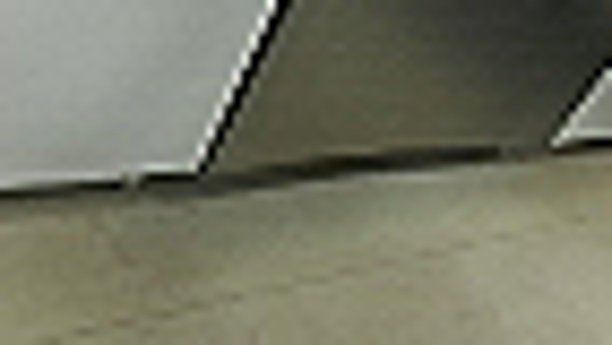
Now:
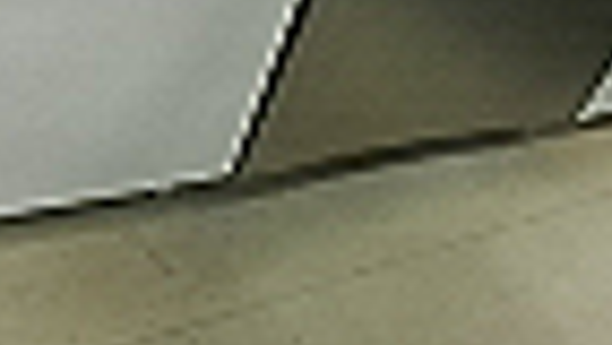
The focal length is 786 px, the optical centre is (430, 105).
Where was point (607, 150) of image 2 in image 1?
[580, 177]
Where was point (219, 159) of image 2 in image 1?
[192, 150]
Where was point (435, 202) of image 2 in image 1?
[404, 215]
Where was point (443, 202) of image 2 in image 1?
[412, 215]
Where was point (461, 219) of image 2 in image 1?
[428, 234]
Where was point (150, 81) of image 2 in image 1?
[125, 69]
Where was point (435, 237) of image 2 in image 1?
[401, 249]
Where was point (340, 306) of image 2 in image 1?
[300, 310]
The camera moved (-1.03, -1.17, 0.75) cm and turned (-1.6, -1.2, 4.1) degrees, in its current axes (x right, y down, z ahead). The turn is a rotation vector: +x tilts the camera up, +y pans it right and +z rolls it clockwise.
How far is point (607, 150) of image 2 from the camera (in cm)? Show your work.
Same point in image 1: (580, 177)
Lens distortion: small
Corrected for the turn = (580, 177) rotated by (1.6, 1.2, -4.1) degrees = (601, 144)
Disparity in x = 601 − 607 = -6 px, too small to triangulate
Depth by eye ≈ 148.2 cm
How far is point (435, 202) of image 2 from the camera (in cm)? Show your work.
Same point in image 1: (404, 215)
Lens distortion: small
Corrected for the turn = (404, 215) rotated by (1.6, 1.2, -4.1) degrees = (428, 194)
Disparity in y = 194 − 202 = -8 px, too small to triangulate
Depth by eye ≈ 111.5 cm
